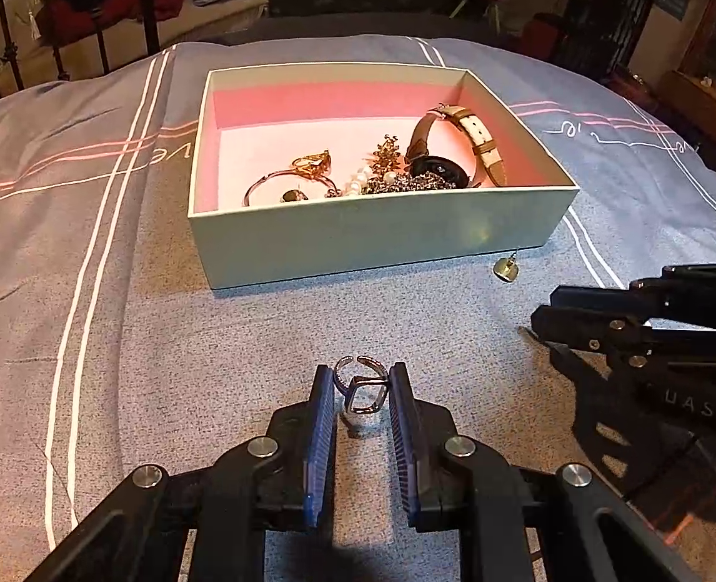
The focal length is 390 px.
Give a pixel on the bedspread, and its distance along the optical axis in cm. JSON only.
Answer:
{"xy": [51, 262], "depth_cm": 18.3}

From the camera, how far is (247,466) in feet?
0.24

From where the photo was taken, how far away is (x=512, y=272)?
0.20 meters

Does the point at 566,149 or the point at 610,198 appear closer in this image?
the point at 610,198

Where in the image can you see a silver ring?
(360,391)

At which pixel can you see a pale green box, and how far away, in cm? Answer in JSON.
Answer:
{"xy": [363, 237], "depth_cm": 17.3}

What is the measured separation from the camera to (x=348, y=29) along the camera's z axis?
1802 mm

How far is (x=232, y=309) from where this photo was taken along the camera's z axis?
0.17 m

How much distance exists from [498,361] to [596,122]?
355 mm

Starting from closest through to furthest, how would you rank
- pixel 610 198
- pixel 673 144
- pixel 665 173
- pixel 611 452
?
pixel 611 452 < pixel 610 198 < pixel 665 173 < pixel 673 144

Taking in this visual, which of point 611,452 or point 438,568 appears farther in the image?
point 611,452

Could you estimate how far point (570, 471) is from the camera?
0.07 m

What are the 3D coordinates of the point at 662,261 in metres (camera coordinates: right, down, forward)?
(0.229, -0.020, 0.221)

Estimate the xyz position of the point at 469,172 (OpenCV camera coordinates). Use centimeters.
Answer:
(7.9, -8.3, 25.5)

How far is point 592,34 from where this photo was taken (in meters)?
1.51

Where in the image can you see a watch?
(463, 144)

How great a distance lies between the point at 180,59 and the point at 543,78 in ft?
1.43

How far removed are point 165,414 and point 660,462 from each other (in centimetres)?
23.4

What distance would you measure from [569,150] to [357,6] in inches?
96.54

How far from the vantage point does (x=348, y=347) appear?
166 millimetres

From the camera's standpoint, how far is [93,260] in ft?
0.62
